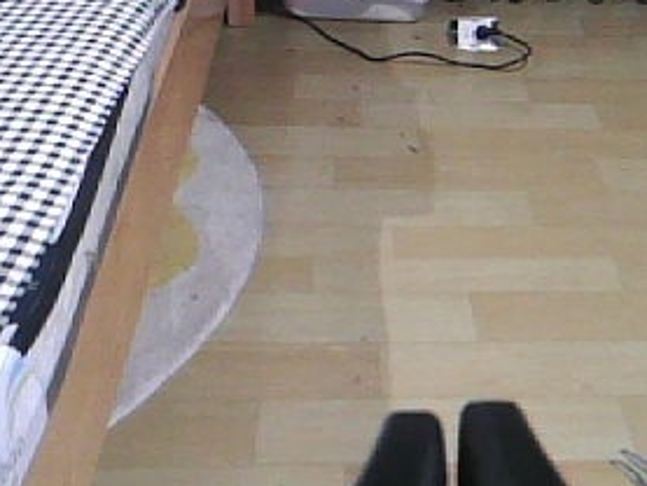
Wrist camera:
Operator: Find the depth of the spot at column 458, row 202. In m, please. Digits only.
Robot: 2.019
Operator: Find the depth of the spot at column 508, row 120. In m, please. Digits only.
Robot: 2.288
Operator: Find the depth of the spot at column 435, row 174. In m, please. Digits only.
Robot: 2.104
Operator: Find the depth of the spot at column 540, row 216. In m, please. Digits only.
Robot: 1.971
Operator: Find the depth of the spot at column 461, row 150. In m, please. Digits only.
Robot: 2.177
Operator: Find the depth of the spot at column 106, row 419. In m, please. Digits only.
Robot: 1.204
